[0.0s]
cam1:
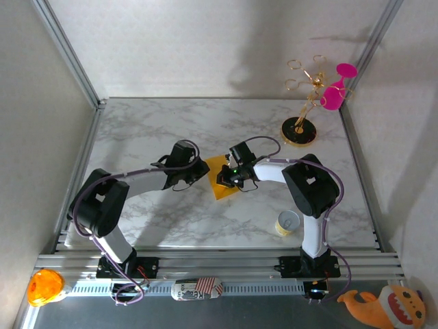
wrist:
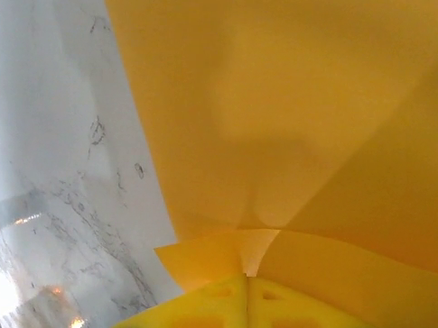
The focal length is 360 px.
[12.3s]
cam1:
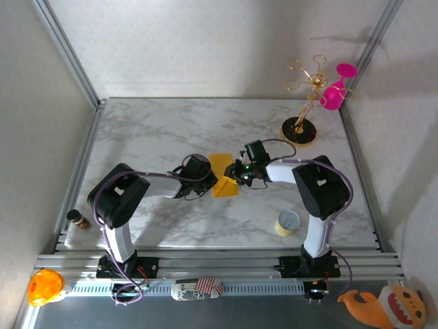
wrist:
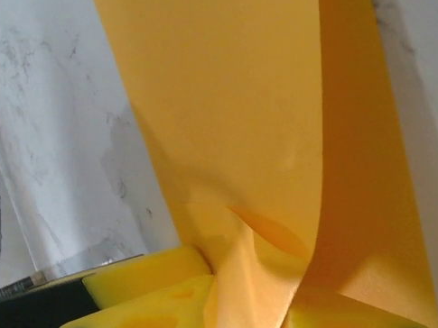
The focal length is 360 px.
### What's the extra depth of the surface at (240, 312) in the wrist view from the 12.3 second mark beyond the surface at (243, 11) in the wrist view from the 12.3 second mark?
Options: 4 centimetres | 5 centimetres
4 centimetres

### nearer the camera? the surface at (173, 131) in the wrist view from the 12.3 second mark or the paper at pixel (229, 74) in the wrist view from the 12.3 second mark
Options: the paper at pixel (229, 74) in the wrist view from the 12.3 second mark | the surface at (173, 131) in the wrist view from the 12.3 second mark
the paper at pixel (229, 74) in the wrist view from the 12.3 second mark

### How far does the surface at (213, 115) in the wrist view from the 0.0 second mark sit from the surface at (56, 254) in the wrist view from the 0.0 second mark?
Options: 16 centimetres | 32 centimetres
16 centimetres

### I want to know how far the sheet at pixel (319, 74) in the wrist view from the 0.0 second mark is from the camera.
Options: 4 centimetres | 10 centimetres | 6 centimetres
6 centimetres

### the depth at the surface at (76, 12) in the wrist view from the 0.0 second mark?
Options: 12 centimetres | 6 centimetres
12 centimetres

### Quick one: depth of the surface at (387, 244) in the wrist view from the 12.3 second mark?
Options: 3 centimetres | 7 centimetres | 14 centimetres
7 centimetres

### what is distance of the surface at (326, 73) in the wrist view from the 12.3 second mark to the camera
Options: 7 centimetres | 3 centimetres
7 centimetres

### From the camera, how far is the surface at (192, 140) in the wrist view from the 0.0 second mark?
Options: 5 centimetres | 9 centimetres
9 centimetres

